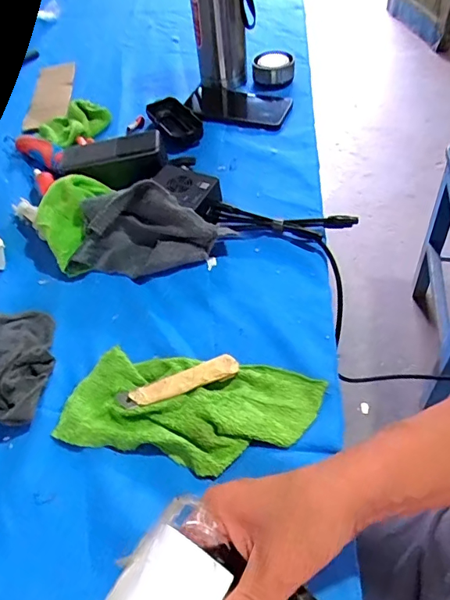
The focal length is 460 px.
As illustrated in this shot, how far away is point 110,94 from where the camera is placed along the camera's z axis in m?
0.766

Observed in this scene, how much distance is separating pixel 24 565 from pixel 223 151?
0.522 meters

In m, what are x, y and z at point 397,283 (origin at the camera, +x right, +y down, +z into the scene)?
(0.468, -0.043, 1.260)

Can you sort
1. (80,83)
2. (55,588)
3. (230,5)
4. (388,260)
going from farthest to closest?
(388,260)
(80,83)
(230,5)
(55,588)

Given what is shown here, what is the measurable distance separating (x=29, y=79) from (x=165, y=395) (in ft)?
2.318

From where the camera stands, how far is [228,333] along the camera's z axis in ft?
1.491

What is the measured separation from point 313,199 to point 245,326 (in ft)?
0.659

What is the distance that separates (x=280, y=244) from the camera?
519mm

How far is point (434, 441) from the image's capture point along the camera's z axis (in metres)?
0.299

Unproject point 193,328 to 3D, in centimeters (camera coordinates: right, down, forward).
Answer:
(-3.1, 2.8, 46.0)

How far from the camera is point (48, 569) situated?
0.338 metres

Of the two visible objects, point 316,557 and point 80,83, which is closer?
point 316,557

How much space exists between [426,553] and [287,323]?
9.01 inches

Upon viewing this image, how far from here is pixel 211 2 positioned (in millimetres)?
661

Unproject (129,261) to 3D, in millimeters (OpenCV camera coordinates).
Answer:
(-106, -43, 513)

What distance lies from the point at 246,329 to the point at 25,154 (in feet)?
1.435

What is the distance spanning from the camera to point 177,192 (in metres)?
0.520

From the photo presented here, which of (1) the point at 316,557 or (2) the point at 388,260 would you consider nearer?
(1) the point at 316,557

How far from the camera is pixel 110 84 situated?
791 millimetres

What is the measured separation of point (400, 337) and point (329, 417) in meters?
0.836

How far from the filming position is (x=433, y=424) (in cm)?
30.3

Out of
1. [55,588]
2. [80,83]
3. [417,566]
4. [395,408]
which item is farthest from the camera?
[395,408]
